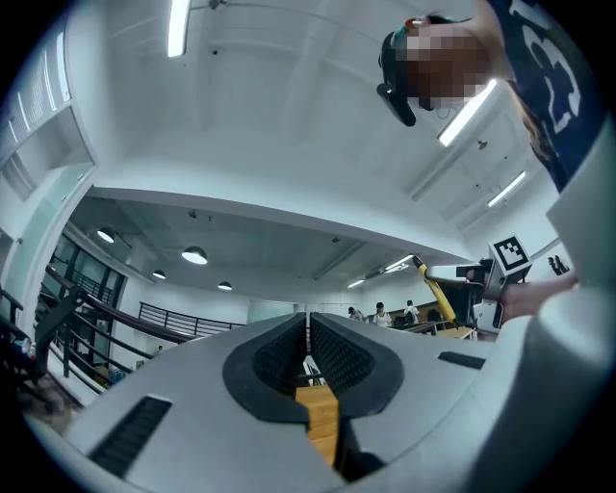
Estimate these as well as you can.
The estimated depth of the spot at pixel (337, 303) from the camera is 698 cm.
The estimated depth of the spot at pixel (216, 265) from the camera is 602 cm.
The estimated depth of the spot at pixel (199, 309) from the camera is 528 cm.
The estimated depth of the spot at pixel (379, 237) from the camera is 178 cm.
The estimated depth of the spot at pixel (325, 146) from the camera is 226 cm.
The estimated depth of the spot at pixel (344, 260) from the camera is 524 cm.
